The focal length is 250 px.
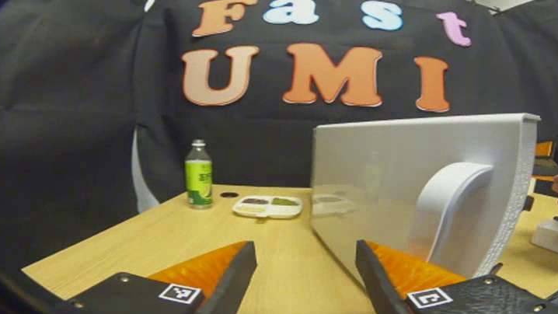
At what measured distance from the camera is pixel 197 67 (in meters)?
0.891

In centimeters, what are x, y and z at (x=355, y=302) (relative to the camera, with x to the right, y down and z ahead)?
(8.3, 19.5, 23.3)

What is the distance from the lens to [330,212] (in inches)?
14.10

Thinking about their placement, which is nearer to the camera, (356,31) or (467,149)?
(467,149)

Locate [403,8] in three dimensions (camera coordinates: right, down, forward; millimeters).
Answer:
(522, -734, 789)

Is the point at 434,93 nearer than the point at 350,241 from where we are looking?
No

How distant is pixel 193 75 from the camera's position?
89.7 cm

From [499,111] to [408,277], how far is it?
1.161 metres

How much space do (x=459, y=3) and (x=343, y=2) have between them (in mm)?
652

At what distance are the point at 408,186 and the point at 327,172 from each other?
0.188 m

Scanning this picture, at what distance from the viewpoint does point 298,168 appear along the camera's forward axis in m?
0.890

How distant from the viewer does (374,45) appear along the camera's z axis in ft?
2.663

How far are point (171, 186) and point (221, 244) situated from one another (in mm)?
718

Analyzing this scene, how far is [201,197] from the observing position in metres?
0.592

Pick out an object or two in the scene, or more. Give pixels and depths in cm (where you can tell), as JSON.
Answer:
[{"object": "green-labelled bottle", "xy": [198, 176], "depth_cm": 58.2}, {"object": "microwave door", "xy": [421, 189]}, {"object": "desk", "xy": [288, 298], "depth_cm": 25.2}, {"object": "white sectioned dish", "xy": [266, 207], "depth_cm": 59.9}]

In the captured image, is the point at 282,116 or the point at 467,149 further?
the point at 282,116

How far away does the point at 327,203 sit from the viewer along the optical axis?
1.215 feet

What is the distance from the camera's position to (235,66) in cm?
87.8
